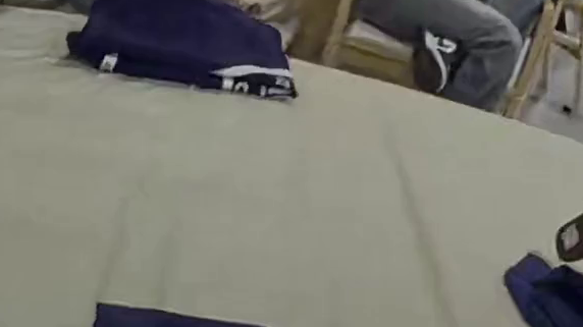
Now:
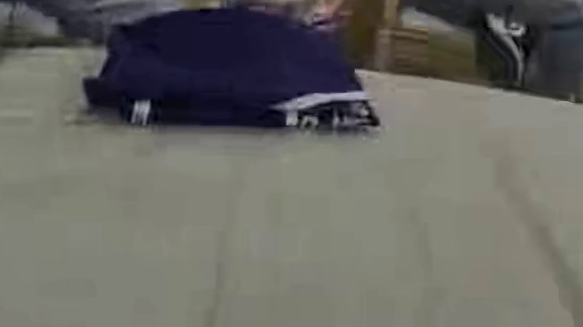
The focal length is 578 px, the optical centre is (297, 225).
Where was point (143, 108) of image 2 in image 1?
[110, 60]
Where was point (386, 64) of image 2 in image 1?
[330, 64]
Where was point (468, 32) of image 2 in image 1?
[406, 45]
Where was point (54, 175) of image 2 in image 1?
[32, 96]
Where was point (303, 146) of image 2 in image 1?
[231, 104]
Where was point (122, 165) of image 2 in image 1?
[84, 97]
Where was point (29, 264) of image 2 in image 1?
[6, 147]
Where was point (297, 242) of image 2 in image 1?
[208, 159]
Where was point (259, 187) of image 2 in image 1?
[188, 124]
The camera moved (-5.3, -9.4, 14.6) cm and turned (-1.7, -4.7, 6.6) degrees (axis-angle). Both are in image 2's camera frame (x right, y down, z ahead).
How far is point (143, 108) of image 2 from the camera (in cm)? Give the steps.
Match in image 1: (110, 60)
Lens distortion: too large to triangulate
Depth by eye ≈ 63.6 cm
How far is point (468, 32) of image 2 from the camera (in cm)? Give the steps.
Match in image 1: (406, 45)
Lens distortion: too large to triangulate
Depth by eye ≈ 126.4 cm
